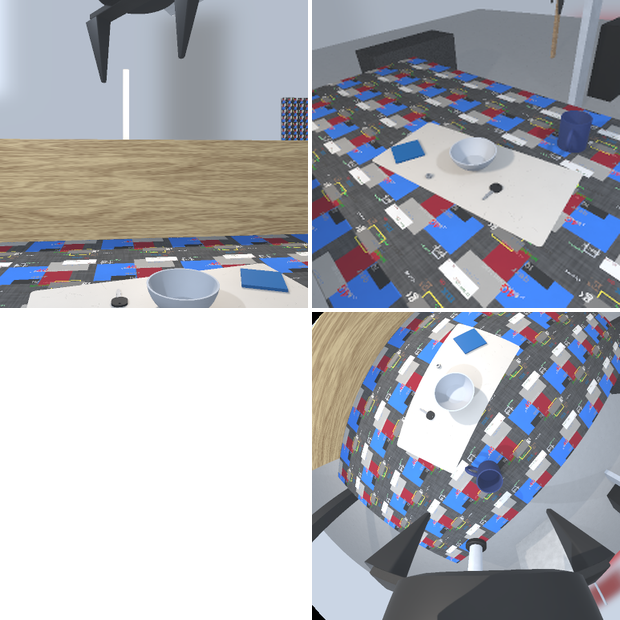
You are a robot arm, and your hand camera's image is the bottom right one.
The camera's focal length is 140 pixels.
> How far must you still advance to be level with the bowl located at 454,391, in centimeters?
30.3 centimeters
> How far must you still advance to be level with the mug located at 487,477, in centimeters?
30.7 centimeters
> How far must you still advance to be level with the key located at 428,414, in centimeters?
30.3 centimeters
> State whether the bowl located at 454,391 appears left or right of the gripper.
left
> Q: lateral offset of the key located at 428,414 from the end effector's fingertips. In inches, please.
6.7 inches to the left
